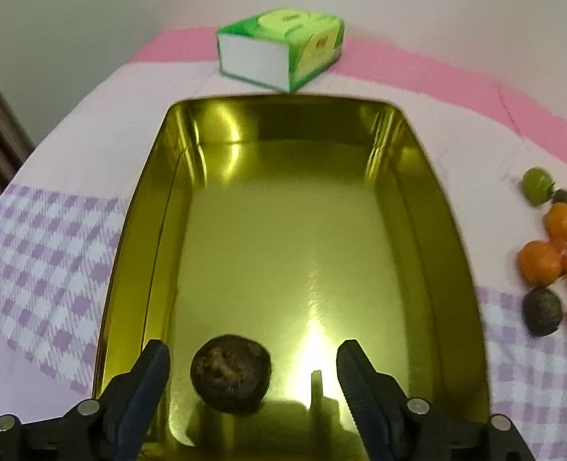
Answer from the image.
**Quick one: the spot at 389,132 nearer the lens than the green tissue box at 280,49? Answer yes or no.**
yes

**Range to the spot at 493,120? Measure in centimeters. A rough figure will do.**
It's roughly 32 cm from the lens.

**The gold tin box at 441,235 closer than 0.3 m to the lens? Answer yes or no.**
yes

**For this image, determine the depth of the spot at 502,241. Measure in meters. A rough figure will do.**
I'd estimate 0.21 m.

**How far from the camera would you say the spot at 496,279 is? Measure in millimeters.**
190 mm from the camera.

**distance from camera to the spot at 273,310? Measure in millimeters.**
About 174 mm.

